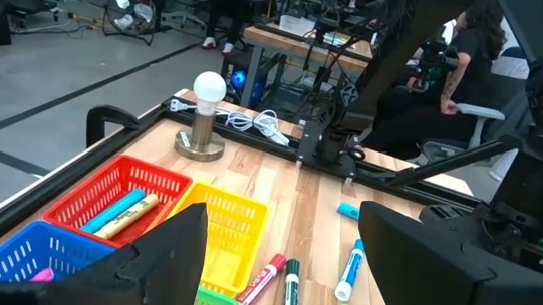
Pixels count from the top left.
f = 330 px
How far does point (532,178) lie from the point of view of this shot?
11.5 inches

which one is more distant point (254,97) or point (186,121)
point (254,97)

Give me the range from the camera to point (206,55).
165.9 inches

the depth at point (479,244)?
12.8 inches

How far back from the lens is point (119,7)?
159.0 inches

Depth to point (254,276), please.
16.3 inches

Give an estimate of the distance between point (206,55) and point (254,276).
163.0 inches

